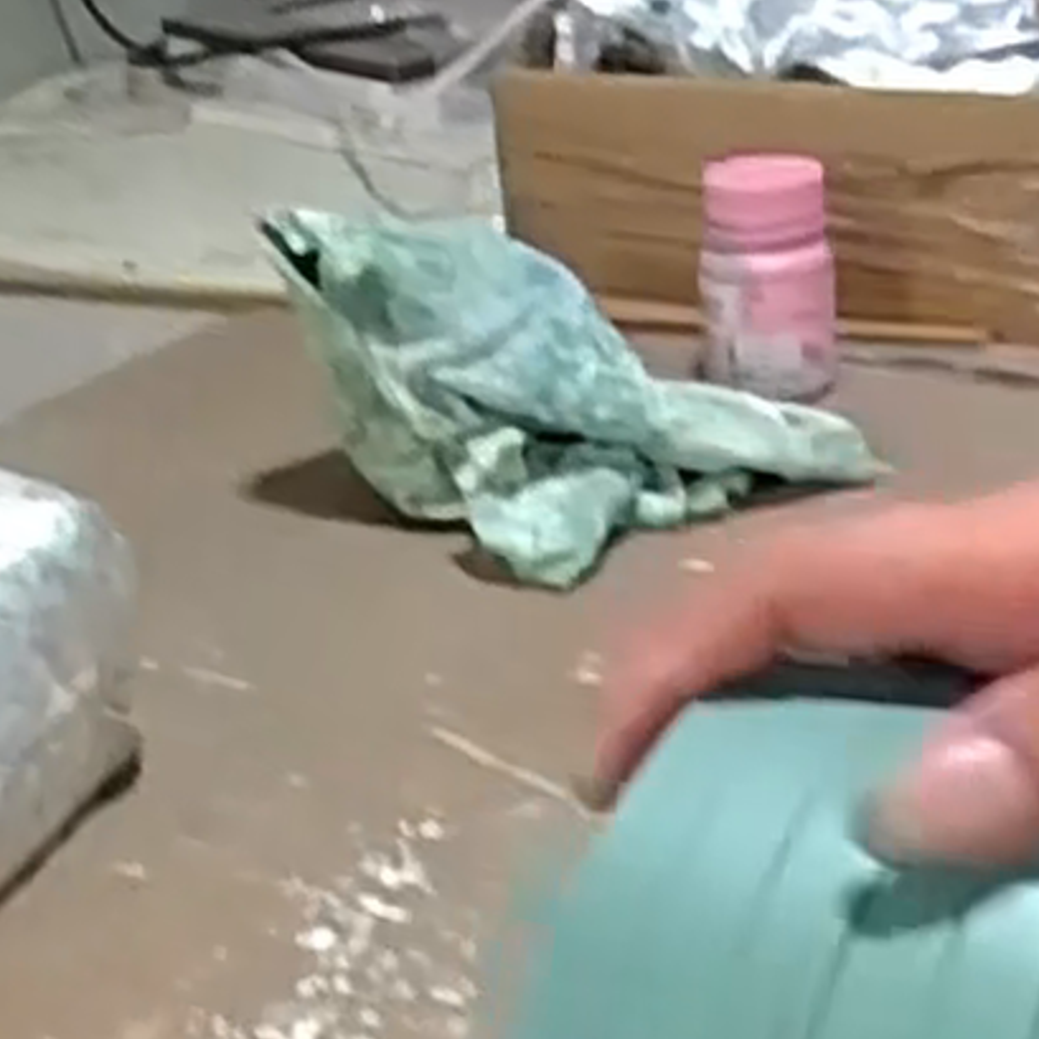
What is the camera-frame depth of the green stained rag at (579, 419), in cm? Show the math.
Opposite edges: (278, 210), (784, 491)
Physical size across the view ≈ 22.6 cm
Size in the image = √((784 − 278)² + (491 − 210)²) = 579 px
Focal length ≈ 1980 px
Depth = focal length × physical size ÷ size in the image = 1980 × 22.6 ÷ 579 = 77.3 cm
